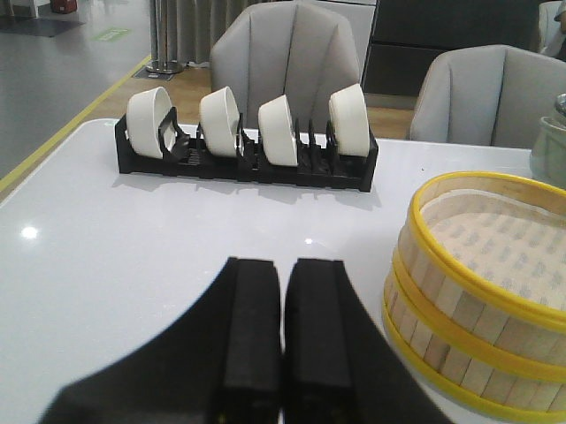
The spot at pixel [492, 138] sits 42.6 inches from the camera.
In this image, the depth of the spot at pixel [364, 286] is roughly 20.1 inches.
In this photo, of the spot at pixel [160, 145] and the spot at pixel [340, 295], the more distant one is the spot at pixel [160, 145].
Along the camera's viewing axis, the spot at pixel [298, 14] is 57.3 inches out.
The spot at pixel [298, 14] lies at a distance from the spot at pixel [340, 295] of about 58.7 inches.
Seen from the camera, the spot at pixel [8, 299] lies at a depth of 17.5 inches.
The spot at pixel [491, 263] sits 16.3 inches from the camera.
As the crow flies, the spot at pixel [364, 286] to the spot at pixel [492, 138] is 29.6 inches.
